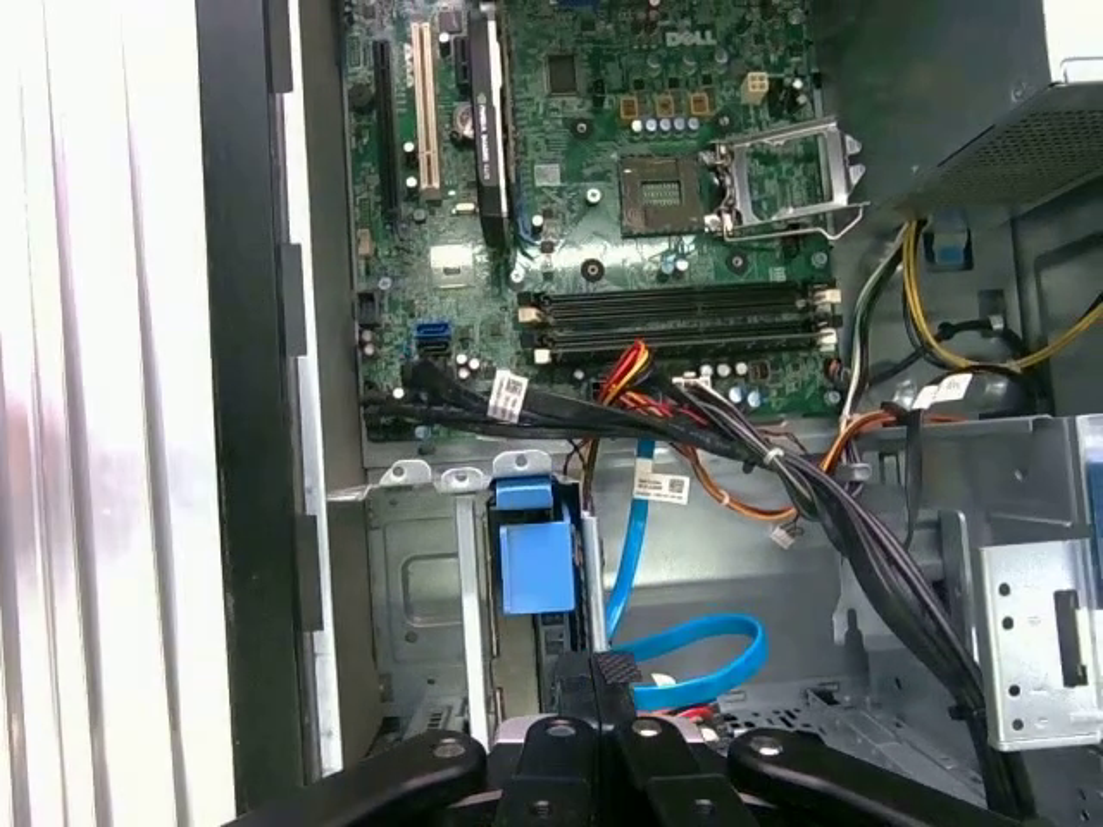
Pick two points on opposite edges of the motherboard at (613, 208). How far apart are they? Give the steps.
Actual size ~ 24.3 cm
Edge pixels: (354, 208), (843, 208)
Apparent size = 843 - 354 = 489 px
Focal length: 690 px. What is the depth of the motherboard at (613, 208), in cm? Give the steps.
Depth = focal length * actual size / apparent size = 690 * 24.3 / 489 = 34.3 cm
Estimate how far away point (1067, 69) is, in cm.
21.7
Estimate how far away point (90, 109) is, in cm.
36.0
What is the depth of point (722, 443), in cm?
29.2
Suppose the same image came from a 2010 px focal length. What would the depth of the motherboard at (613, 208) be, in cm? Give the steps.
Depth = focal length * actual size / apparent size = 2010 * 24.3 / 489 = 99.9 cm
